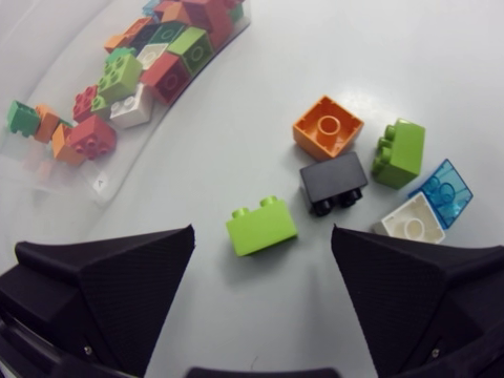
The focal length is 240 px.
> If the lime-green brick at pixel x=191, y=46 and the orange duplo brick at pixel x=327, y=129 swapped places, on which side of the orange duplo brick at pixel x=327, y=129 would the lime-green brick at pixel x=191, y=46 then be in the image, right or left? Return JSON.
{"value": "right"}
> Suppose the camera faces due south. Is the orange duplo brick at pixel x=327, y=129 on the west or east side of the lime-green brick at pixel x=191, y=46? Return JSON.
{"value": "west"}
